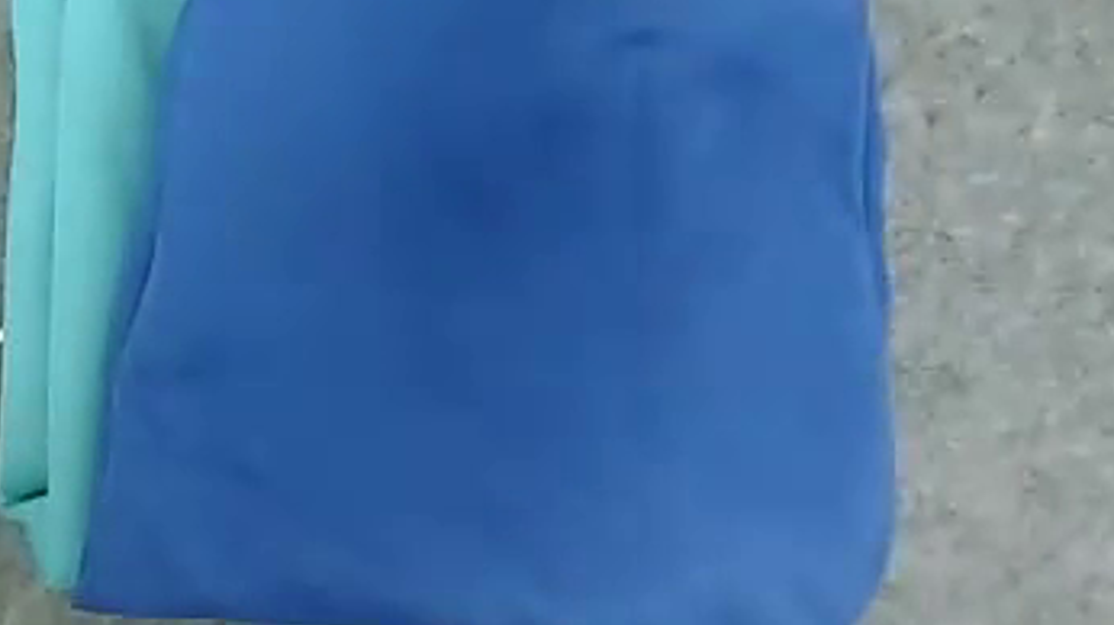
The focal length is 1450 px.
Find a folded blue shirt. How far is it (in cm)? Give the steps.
Pixel: (510, 182)
Edge pixels: (160, 123), (880, 228)
Size in the image = √((880 - 160)² + (228 - 123)²) = 728 px
Physical size ≈ 13.8 cm
Depth = focal length × physical size / size in the image = 1450 × 13.8 / 728 = 27.5 cm
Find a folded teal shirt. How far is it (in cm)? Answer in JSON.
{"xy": [69, 149], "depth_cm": 25.8}
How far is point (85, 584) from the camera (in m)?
0.27
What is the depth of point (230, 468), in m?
0.26
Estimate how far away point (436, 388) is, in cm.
26.5
